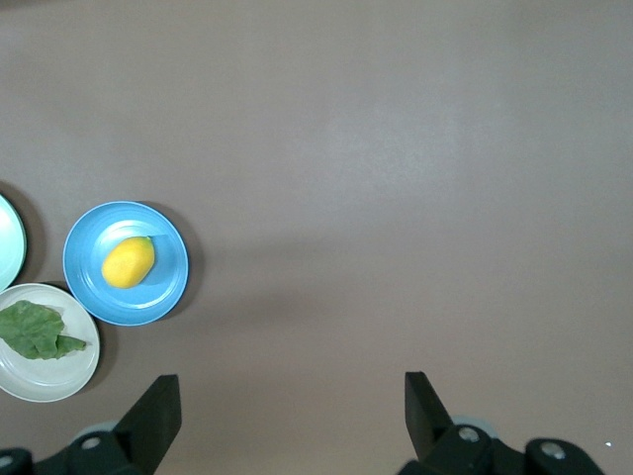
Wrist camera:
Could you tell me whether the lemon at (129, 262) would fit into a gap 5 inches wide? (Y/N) Y
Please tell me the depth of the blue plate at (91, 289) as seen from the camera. I'd estimate 23.5 inches.
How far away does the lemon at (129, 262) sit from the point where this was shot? I'd estimate 21.3 inches.
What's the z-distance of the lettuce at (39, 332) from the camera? 23.4 inches or so.
